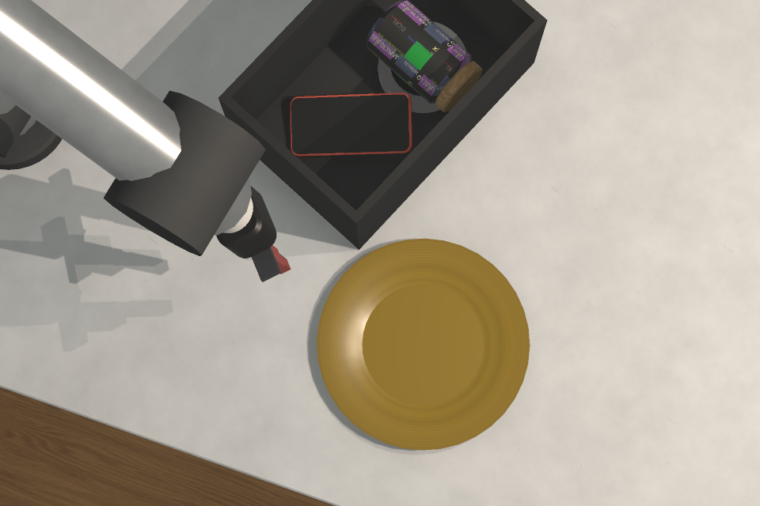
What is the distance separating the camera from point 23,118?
75.54 inches

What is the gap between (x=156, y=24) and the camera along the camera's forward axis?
6.743 ft

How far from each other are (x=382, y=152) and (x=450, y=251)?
136mm

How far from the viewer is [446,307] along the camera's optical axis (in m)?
1.996

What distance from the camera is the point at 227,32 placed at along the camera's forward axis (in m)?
2.053

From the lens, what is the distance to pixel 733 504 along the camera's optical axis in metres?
1.963

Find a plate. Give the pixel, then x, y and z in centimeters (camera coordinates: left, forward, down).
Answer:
[423,344], at (-4.9, 198.9, 10.3)

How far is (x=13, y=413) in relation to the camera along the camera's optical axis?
268.5cm

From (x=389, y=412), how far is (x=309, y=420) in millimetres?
90

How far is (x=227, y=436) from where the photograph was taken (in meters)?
1.977

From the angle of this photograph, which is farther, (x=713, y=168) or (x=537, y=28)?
(x=713, y=168)

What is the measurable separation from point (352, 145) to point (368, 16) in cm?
16.2

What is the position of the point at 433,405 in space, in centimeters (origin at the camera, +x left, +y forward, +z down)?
(-6.0, 197.7, 17.2)

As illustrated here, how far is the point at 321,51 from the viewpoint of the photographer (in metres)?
2.043

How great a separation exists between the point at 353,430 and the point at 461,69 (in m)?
0.421

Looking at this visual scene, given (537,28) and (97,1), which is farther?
(97,1)

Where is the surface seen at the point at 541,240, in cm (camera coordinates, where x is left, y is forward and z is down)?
(-18.4, 201.2, -1.4)
